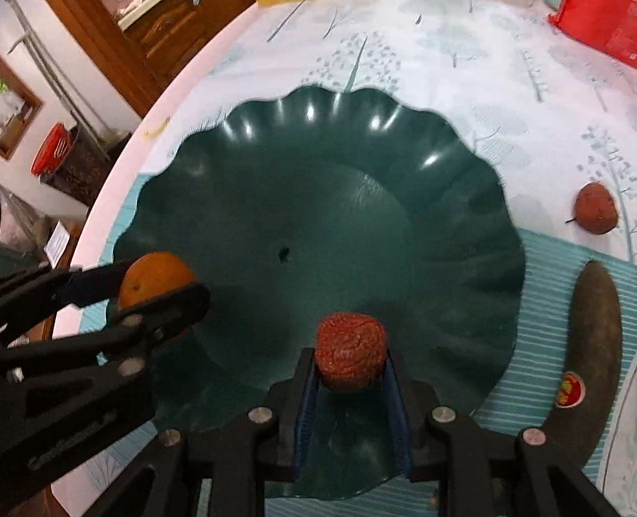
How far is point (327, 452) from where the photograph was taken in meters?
0.115

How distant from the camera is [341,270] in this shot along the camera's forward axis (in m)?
0.154

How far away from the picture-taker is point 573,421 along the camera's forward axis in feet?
0.271

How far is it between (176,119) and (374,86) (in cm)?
18.9

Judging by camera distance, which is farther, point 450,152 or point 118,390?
point 450,152

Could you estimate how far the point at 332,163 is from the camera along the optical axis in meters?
0.180

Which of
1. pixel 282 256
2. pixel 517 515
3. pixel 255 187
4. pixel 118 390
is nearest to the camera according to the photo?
pixel 517 515

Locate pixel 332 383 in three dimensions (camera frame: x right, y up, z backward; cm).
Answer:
(0.5, -4.6, -10.6)

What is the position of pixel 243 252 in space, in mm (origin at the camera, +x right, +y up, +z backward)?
(-43, 4, -171)

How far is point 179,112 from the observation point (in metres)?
0.260

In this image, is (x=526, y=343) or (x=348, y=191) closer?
(x=526, y=343)

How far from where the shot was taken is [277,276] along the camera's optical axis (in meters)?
0.161

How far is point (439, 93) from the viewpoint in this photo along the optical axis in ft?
0.638

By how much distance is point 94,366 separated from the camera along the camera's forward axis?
0.069m

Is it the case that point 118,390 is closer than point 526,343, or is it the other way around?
point 118,390

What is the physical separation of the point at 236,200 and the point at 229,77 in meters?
0.171

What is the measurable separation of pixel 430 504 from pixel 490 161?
0.202m

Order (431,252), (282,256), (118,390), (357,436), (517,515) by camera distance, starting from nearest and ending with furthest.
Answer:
(517,515), (118,390), (357,436), (431,252), (282,256)

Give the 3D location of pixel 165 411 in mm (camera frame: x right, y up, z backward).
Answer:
(-84, -79, -133)

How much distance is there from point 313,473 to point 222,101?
288 mm

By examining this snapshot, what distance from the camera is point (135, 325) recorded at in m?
0.093

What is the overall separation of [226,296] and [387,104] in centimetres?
14.7

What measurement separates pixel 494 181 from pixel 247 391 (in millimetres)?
165
